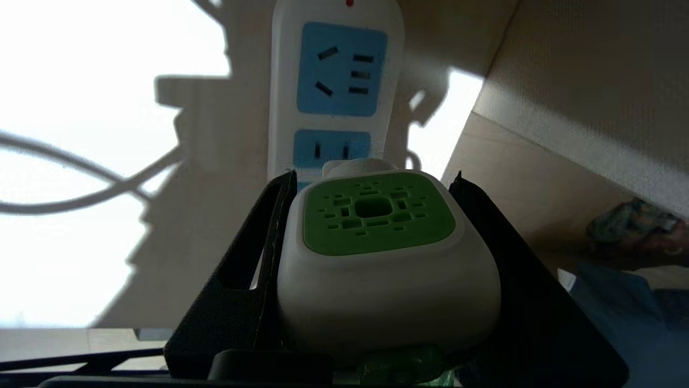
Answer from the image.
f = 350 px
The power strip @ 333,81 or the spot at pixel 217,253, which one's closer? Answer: the power strip @ 333,81
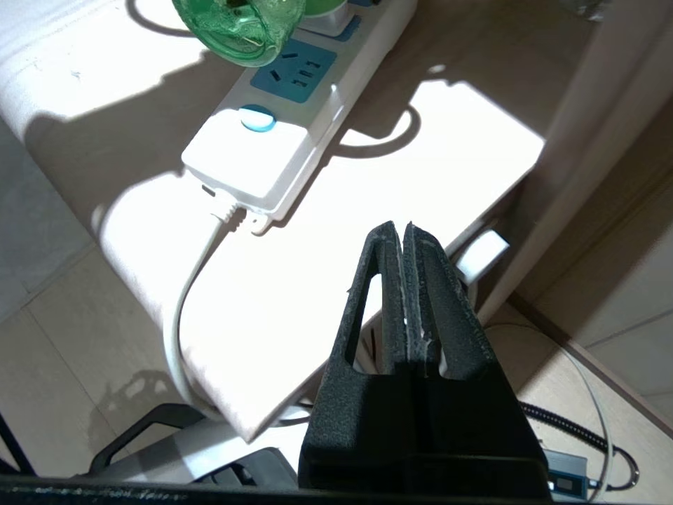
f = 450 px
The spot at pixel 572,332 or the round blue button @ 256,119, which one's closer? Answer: the round blue button @ 256,119
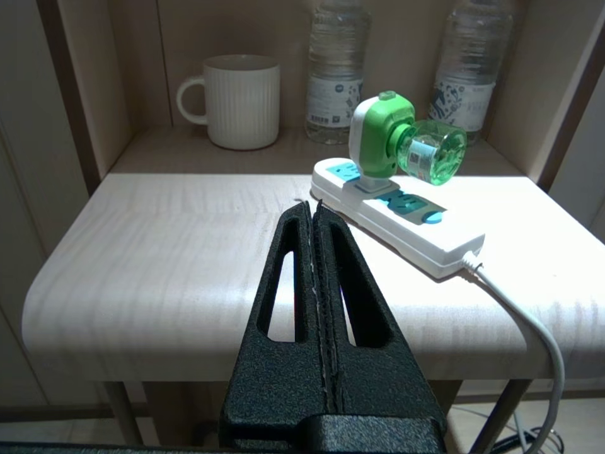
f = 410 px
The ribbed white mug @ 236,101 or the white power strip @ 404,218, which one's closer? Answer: the white power strip
